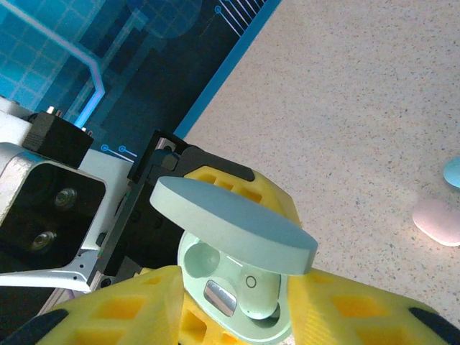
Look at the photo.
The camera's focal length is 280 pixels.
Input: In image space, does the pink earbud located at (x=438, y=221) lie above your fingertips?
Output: Yes.
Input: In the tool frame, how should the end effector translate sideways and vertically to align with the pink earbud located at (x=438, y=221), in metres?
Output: 0.240 metres to the right / 0.120 metres down.
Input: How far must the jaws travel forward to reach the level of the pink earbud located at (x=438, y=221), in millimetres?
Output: ~200 millimetres.
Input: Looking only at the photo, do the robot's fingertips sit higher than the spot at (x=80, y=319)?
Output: Yes.
